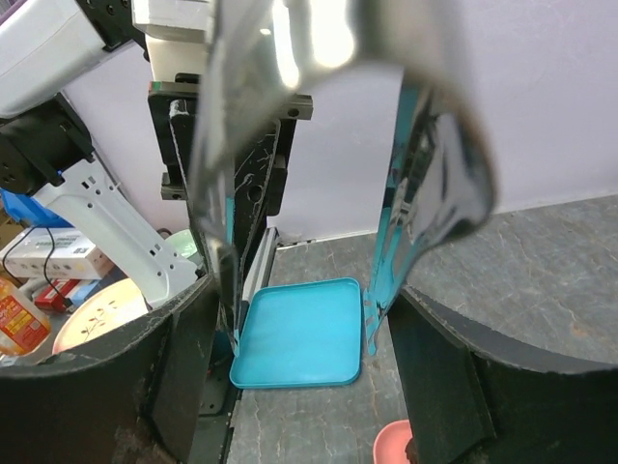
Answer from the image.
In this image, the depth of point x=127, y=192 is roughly 79.9 cm.
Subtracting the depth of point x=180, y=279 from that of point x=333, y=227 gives 33.0 cm.
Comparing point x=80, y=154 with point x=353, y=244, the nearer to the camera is point x=80, y=154.
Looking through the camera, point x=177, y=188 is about 24.1 cm away.
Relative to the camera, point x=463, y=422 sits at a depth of 7.7 cm.
